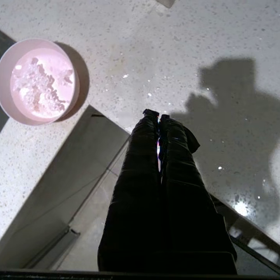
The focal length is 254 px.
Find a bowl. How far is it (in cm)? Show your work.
Location: (37, 82)
Edge pixels: (15, 43), (54, 121)
Apparent span = sqrt((54 - 15)^2 + (121 - 43)^2) = 87 px
True span: about 11.8 cm
Depth = focal length * true span / apparent span = 254 * 11.8 / 87 = 34.5 cm
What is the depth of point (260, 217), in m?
0.344
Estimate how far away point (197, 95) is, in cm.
34.4
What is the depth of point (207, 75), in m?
0.338
